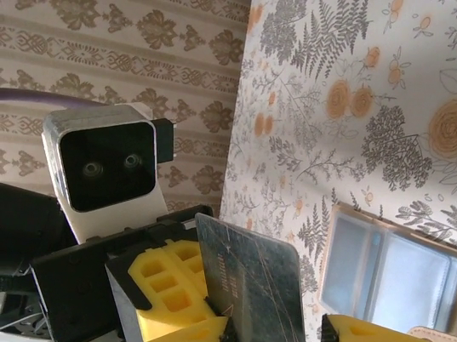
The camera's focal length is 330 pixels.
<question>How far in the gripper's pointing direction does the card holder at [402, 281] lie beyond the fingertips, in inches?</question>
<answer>about 5.0 inches</answer>
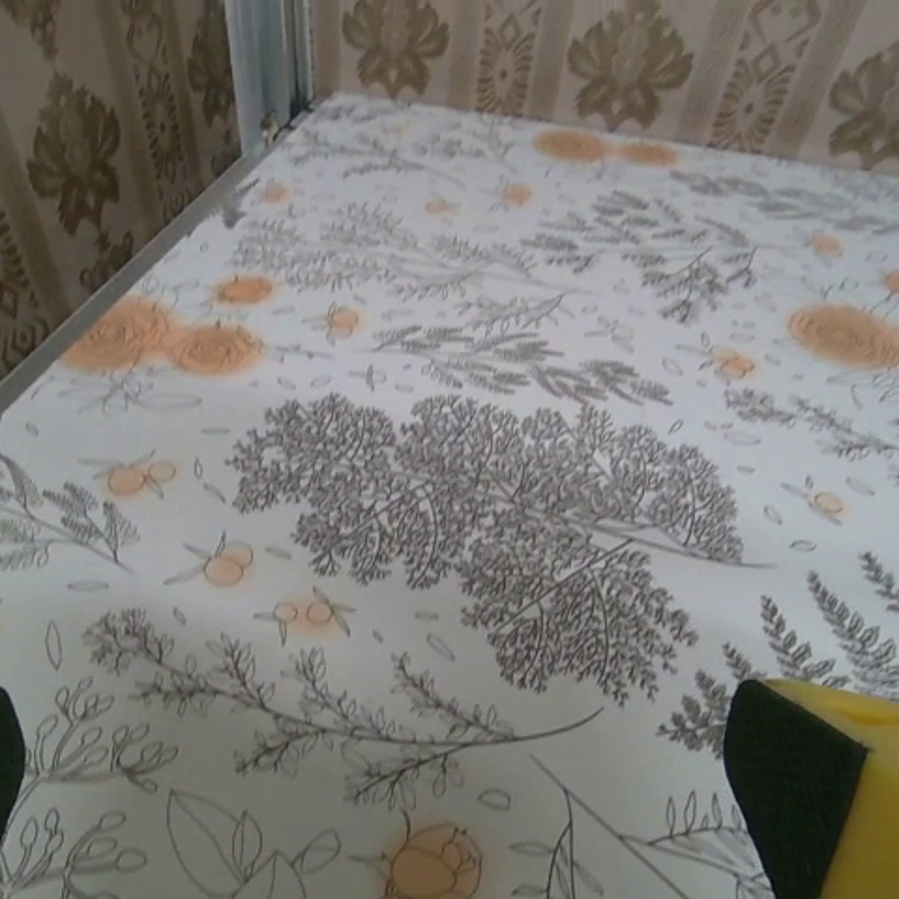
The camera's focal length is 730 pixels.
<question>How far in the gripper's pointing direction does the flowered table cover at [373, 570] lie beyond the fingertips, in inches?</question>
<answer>about 4.0 inches</answer>
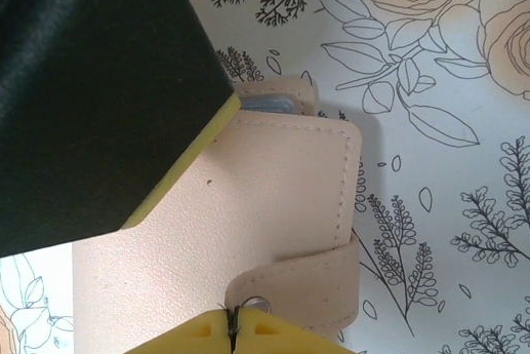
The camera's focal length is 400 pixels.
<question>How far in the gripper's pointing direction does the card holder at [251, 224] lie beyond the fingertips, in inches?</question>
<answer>about 0.9 inches</answer>
